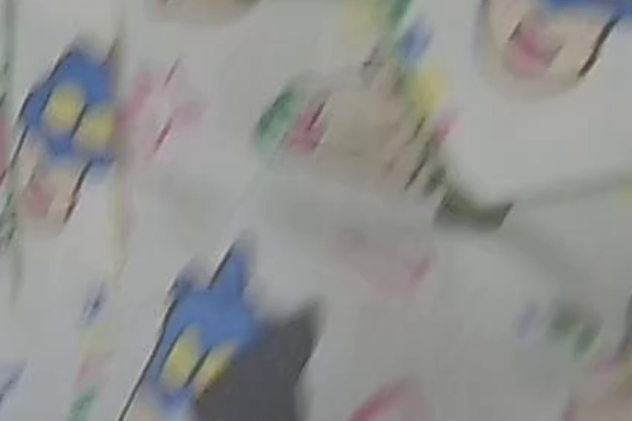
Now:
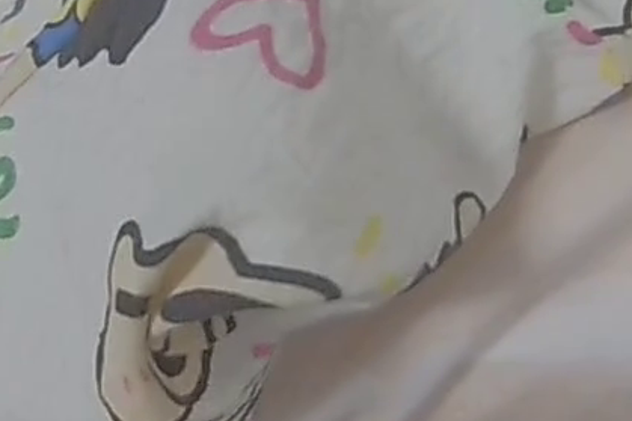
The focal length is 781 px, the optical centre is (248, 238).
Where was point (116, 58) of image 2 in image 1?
out of view
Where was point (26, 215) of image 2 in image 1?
out of view
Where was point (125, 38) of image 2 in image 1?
out of view
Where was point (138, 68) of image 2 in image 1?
out of view
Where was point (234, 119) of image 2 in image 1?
out of view
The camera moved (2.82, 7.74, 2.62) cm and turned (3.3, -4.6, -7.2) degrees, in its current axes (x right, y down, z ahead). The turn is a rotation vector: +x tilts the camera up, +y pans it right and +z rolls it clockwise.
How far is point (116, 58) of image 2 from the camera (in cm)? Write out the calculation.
Match in image 1: out of view, so can't triangulate
Estimated depth ~ 11.6 cm
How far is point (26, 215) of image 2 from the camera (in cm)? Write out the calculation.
Match in image 1: out of view, so can't triangulate
Estimated depth ~ 12.6 cm
